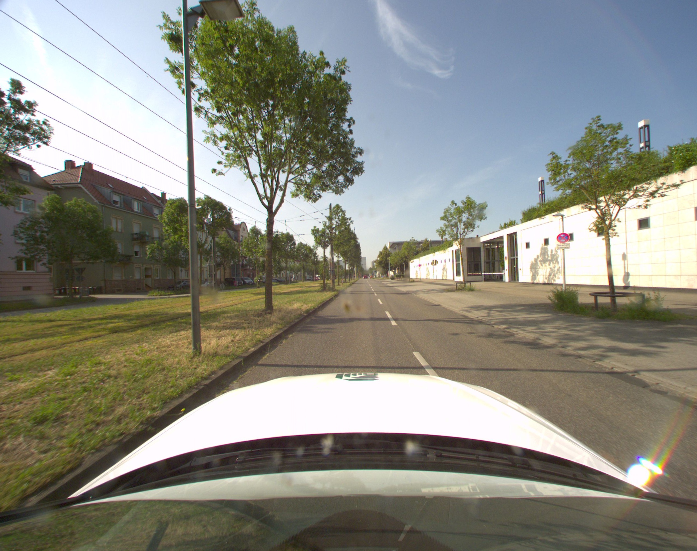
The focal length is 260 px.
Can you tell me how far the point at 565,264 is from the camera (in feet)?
63.0

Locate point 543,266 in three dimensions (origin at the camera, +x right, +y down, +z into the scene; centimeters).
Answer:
(1576, -62, 2162)

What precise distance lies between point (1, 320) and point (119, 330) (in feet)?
24.2

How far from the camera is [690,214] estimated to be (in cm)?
1180

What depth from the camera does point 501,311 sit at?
386 inches

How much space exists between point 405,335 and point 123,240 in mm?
47959

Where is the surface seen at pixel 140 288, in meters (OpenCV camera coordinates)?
(-33.46, 2.28, 41.03)

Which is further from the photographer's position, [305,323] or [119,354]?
[305,323]

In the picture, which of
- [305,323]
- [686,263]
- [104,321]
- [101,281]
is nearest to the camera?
[305,323]

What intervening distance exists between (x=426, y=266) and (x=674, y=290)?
49.0 metres

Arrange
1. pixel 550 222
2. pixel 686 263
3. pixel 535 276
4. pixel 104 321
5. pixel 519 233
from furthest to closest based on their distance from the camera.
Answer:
pixel 519 233, pixel 535 276, pixel 550 222, pixel 686 263, pixel 104 321

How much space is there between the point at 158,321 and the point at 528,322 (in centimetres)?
1167

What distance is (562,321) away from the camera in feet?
24.6

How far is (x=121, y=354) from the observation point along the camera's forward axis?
4608 mm

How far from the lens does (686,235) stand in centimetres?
1198

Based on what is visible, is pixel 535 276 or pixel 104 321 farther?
pixel 535 276

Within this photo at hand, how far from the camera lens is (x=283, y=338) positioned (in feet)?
20.5

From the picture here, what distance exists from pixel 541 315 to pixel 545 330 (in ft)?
7.20

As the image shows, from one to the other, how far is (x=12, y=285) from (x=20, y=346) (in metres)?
33.6

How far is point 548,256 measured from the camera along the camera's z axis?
2095 centimetres

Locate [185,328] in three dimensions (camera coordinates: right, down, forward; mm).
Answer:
(-4605, 1470, 7169)

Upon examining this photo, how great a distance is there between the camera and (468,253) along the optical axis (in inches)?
1590

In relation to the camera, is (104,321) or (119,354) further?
(104,321)
